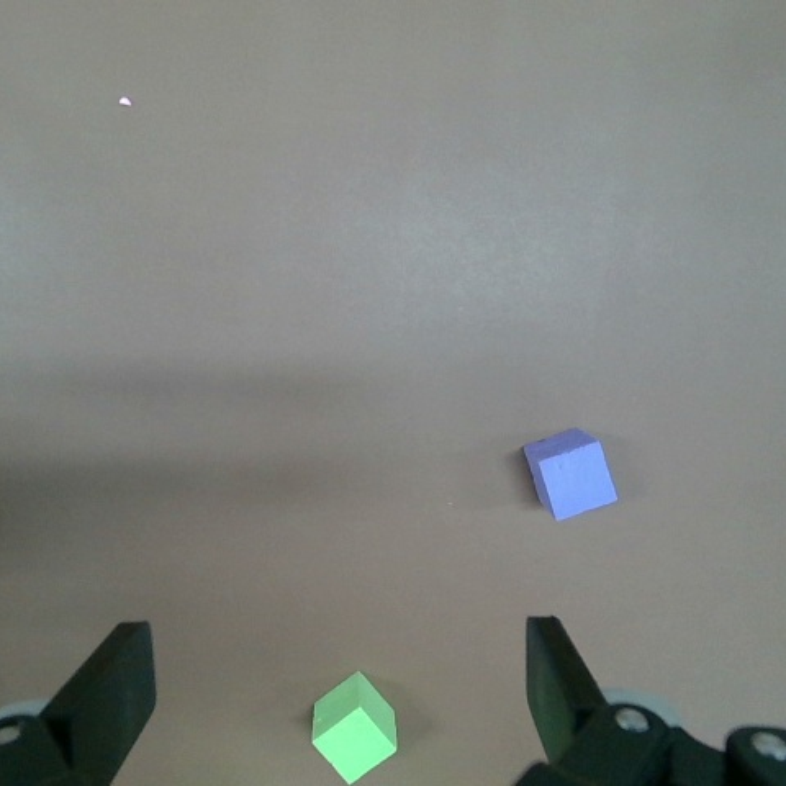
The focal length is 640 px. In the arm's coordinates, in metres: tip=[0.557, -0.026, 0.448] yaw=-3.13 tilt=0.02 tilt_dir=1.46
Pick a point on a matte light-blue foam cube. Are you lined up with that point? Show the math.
Matte light-blue foam cube: at (567, 462)
Going straight down, the gripper lands at: (369, 394)
Error right in the image ~ 0.176 m
Error up in the image ~ -0.056 m
Image right, in the arm's axes = (cos(yaw), sin(yaw)) = (cos(-3.13), sin(-3.13)) = (-1.000, -0.012)
Image up, in the arm's axes = (-sin(yaw), cos(yaw)) = (0.012, -1.000)
Move = error right * image right + error up * image up = 0.176 * (-1.000, -0.012) + (-0.056) * (0.012, -1.000) = (-0.177, 0.054) m
Goal = tip + move = (0.557, -0.026) + (-0.177, 0.054) = (0.380, 0.028) m
Distance to move = sqrt((-0.177)**2 + 0.054**2) = 0.185 m
Lined up (within 0.02 m)? 0.185 >= 0.02, so no
